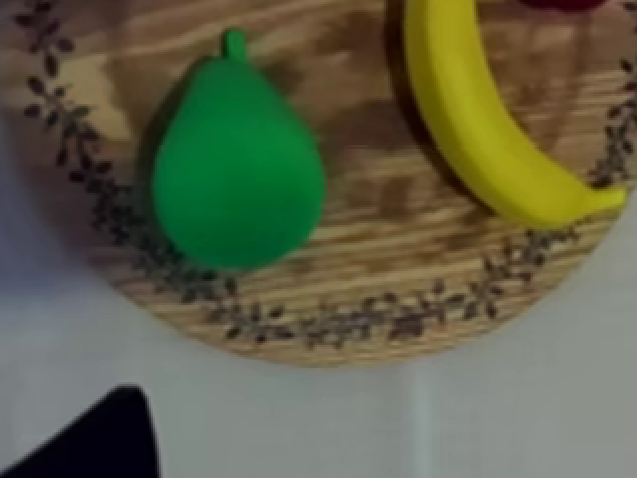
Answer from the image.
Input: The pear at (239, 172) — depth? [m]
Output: Its depth is about 0.299m.
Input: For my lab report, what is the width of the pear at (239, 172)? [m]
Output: 0.070m
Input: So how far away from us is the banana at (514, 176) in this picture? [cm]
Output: Its depth is about 35.6cm.
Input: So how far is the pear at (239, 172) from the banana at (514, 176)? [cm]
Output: About 13.0cm.
